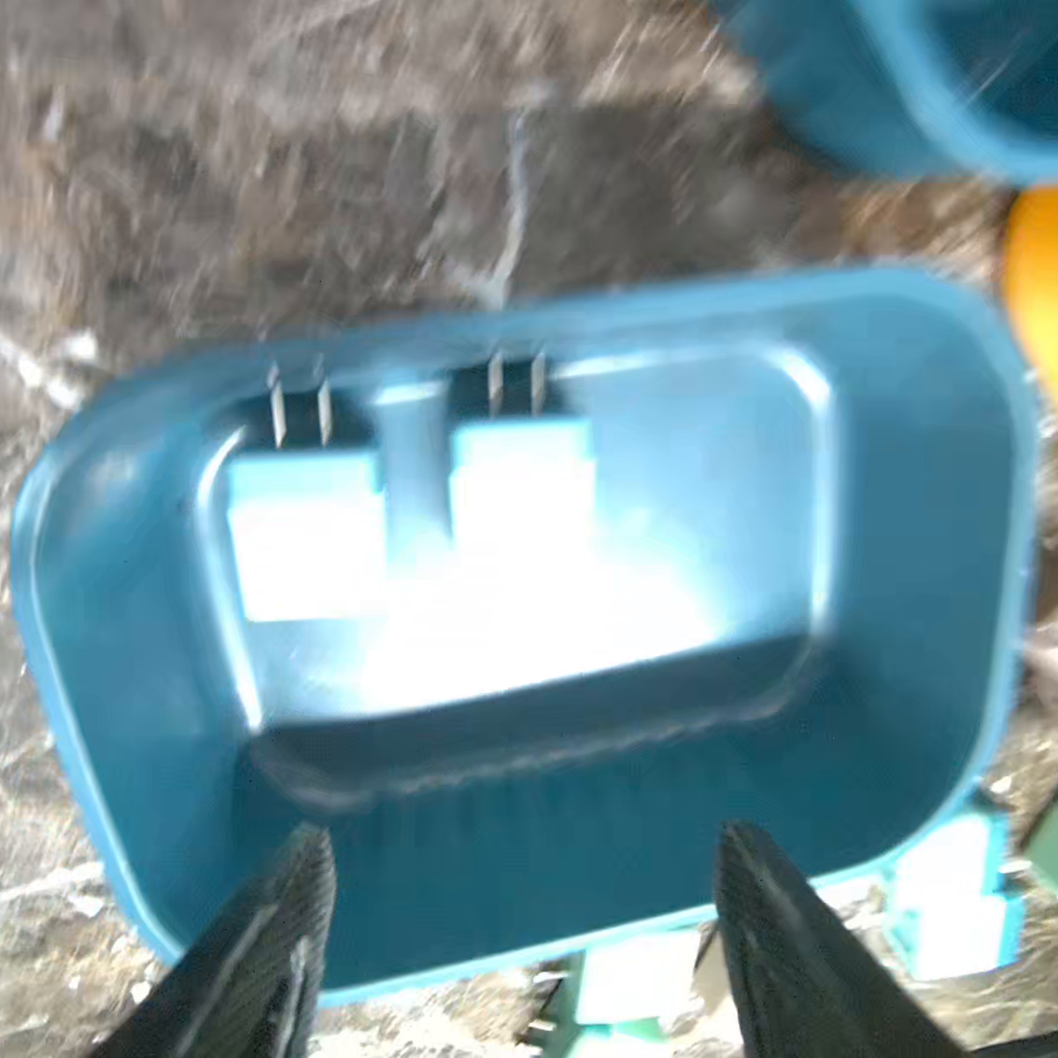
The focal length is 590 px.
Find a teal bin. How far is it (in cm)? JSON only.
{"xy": [666, 512], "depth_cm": 20.6}
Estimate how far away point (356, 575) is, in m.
0.166
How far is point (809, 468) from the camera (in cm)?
21.0
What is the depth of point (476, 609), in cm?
20.6
